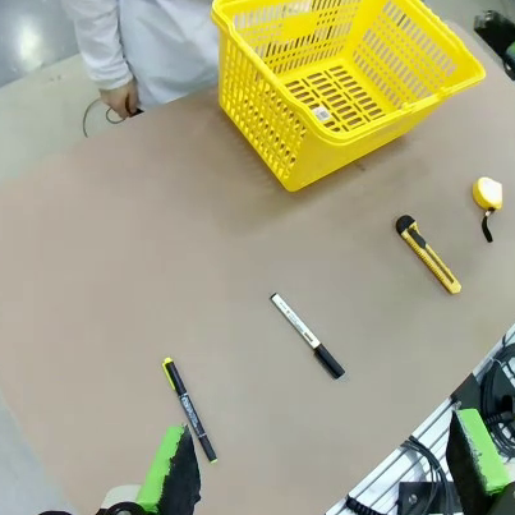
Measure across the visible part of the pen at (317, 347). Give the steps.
Real span ≈ 13.7 cm
Edges: (273, 295), (341, 376)
Span in pixels = √((341 − 273)² + (376 − 295)²) = 106 px
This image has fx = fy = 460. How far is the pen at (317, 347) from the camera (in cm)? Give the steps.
Distance from the camera = focal length × real span ÷ span in pixels = 460 × 13.7 ÷ 106 = 59.5 cm
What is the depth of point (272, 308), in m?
0.595
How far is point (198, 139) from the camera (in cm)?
64.3
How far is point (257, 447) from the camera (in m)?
0.534
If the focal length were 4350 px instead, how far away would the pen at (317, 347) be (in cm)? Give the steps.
Distance from the camera = focal length × real span ÷ span in pixels = 4350 × 13.7 ÷ 106 = 562.2 cm
